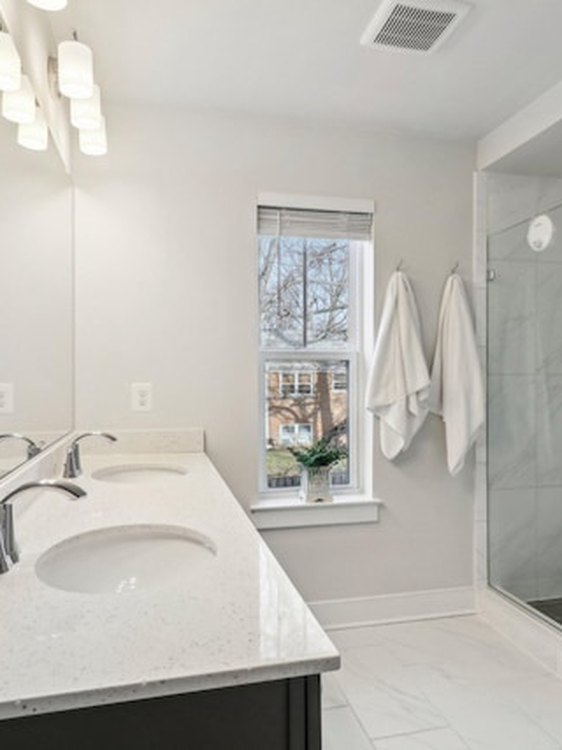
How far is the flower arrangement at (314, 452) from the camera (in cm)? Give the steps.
Edges: (295, 461), (345, 447)
True size ≈ 23.9 cm
Apparent size = √((345 - 295)² + (461 - 447)²) = 52 px
Focal length ≈ 530 px
Depth = focal length · true size / apparent size = 530 · 23.9 / 52 = 243.6 cm
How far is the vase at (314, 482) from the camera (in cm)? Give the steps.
Edges: (316, 467), (316, 503)
True size ≈ 17.1 cm
Apparent size = 503 - 467 = 36 px
Depth = focal length · true size / apparent size = 530 · 17.1 / 36 = 251.8 cm
